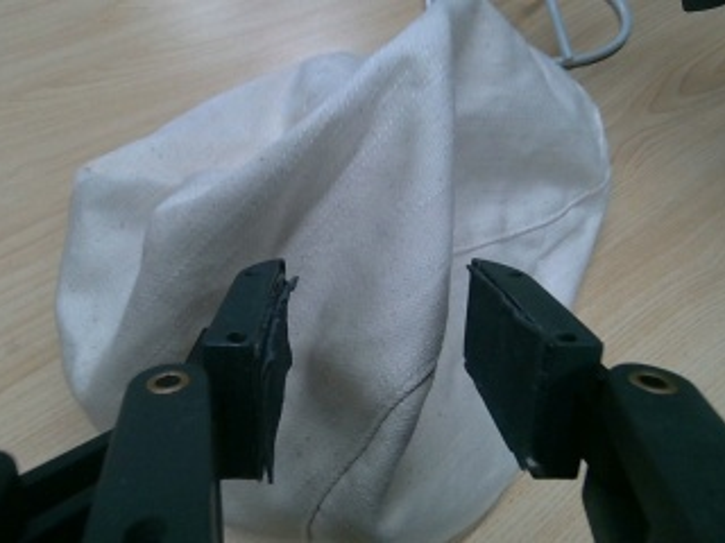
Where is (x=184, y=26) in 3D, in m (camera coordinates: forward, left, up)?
(0.322, 0.120, 0.166)

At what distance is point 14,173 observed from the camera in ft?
0.789

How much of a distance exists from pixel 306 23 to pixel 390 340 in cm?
30.1

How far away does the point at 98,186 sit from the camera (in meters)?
0.171

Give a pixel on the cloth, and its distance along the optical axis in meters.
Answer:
(345,261), 0.100 meters

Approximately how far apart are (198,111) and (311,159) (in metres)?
0.149

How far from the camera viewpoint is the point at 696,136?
284 mm

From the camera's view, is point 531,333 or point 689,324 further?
point 689,324

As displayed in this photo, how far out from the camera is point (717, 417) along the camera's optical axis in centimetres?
6.1

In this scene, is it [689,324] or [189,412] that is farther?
[689,324]

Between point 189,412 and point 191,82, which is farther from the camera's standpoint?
point 191,82

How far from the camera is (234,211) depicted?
9.7cm

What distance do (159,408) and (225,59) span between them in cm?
29.1

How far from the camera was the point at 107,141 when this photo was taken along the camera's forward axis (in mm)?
257

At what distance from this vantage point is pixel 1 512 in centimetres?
4.9

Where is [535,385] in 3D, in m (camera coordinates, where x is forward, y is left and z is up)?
(0.074, -0.025, -0.017)

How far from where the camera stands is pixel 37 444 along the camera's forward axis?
0.168 meters

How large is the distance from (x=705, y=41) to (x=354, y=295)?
36.1 centimetres
